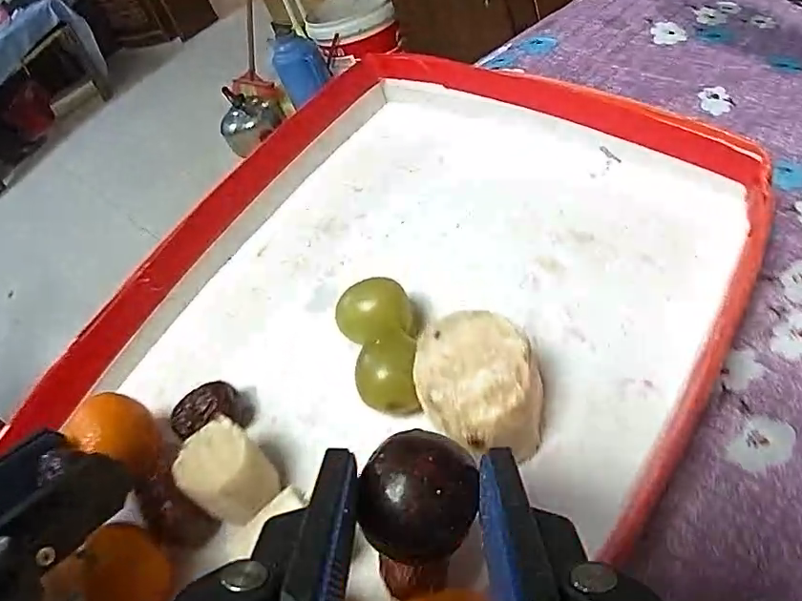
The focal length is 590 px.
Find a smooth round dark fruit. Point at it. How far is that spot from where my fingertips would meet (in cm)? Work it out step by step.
Where the fingertips would meet: at (417, 481), depth ≈ 12.9 cm
Smooth round dark fruit: at (417, 489), depth ≈ 11.5 cm
Forward = object depth - fingertip depth = 11.5 - 12.9 = -1.4 cm
Right of the fingertips ≈ 0.0 cm
Down from the fingertips ≈ -0.2 cm
Straight-line distance = sqrt(forward^2 + right^2 + down^2) = sqrt((-1.4)^2 + 0.0^2 + (-0.2)^2) = 1.4 cm
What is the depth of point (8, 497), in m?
0.140
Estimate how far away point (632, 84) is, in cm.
27.4
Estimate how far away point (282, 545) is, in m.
0.090
